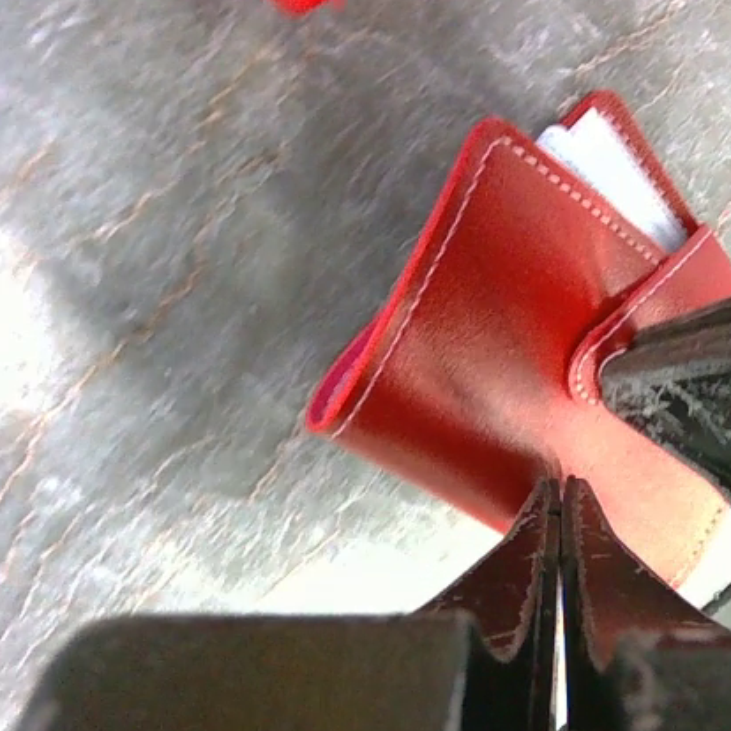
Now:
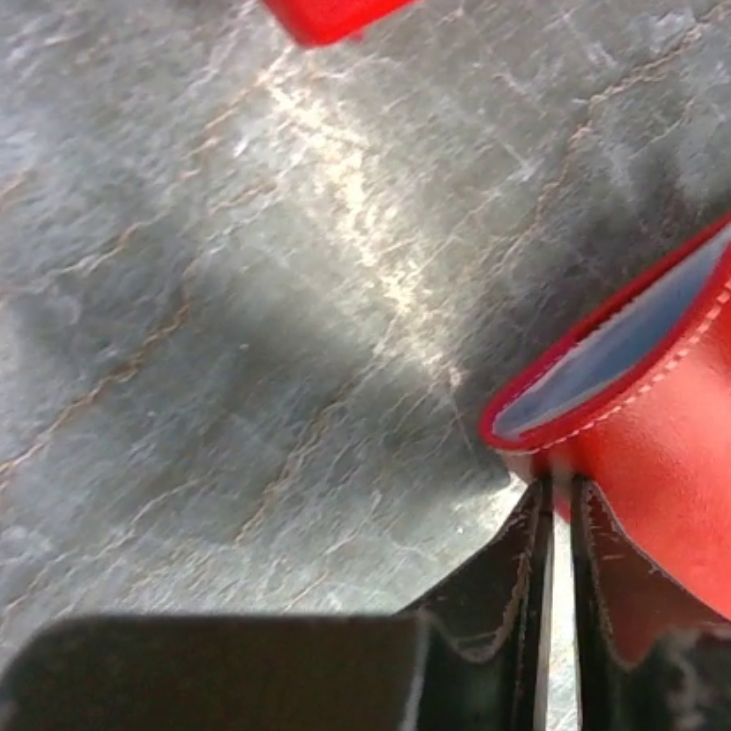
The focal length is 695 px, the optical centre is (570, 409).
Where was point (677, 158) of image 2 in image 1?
[666, 125]
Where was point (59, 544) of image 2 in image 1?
[88, 495]
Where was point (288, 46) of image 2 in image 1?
[284, 24]
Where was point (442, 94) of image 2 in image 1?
[431, 66]
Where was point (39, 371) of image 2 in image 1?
[66, 331]
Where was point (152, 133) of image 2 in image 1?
[162, 107]
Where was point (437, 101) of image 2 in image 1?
[426, 73]
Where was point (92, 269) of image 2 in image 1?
[111, 235]
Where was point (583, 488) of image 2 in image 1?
moved
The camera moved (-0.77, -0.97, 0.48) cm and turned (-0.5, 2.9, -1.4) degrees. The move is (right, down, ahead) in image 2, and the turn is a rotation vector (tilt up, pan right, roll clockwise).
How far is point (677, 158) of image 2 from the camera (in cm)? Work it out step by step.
Same point in image 1: (666, 125)
Lens distortion: small
With the camera's turn undone = (666, 125) rotated by (0.5, -2.9, 1.4) degrees = (638, 122)
Shift in x = 638 - 677 = -39 px
Pixels from centre = 638 - 570 = 68 px
Depth = (focal length · move right - pixels from centre · move ahead) / shift = (695 · (-0.77) - 68 · 0.48) / (-39) = (-535.15 - 32.64) / (-39) = -567.79 / (-39) = 14.6 cm
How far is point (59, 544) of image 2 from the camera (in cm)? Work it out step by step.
Same point in image 1: (88, 495)
Lens distortion: too large to triangulate
Depth by eye ≈ 10.8 cm
